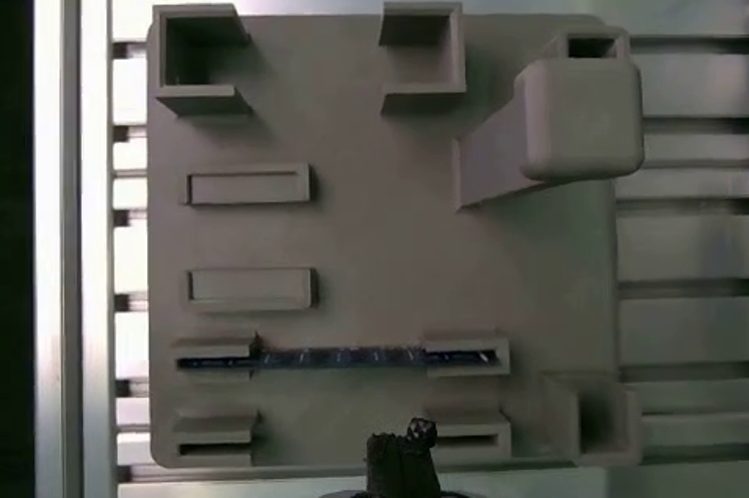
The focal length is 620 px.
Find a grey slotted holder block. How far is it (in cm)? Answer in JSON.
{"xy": [311, 232], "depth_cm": 28.6}
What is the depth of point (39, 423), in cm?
28.5
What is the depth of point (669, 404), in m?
0.30
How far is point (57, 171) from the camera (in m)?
0.29
